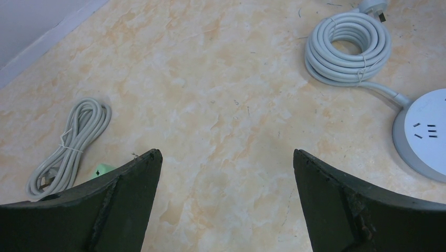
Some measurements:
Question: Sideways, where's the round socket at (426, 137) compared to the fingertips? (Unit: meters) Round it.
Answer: Roughly 0.23m to the right for the round socket at (426, 137).

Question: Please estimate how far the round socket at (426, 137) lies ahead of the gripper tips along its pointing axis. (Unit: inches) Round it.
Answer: Approximately 3in.

